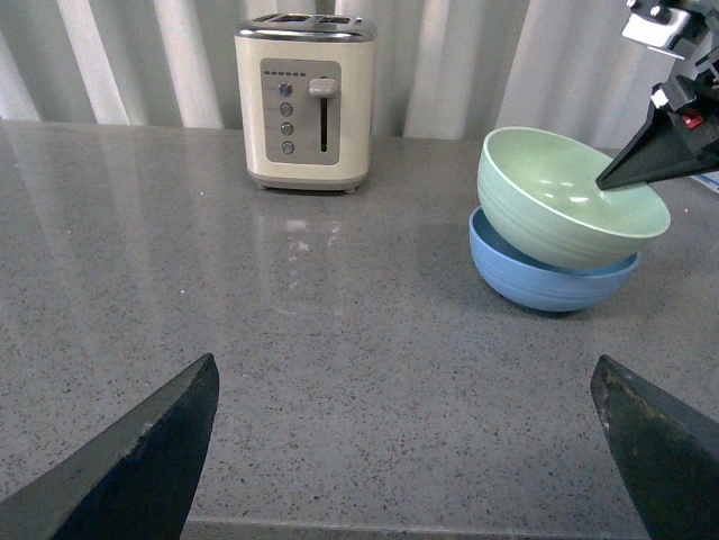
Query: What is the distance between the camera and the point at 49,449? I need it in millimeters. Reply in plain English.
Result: Relative to the camera, the point at 49,449 sits at a depth of 247 millimeters.
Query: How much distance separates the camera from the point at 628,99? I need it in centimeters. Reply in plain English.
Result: From the viewpoint of this photo, the point at 628,99 is 73.4 centimeters away.
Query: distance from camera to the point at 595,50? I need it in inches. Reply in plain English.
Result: In this image, the depth of the point at 595,50 is roughly 27.7 inches.
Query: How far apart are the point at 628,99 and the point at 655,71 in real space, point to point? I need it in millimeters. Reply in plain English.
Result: A straight line from the point at 628,99 to the point at 655,71 would be 52 millimeters long.
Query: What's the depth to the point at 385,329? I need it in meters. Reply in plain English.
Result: The camera is separated from the point at 385,329 by 0.344 meters.
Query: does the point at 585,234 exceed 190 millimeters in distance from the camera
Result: Yes
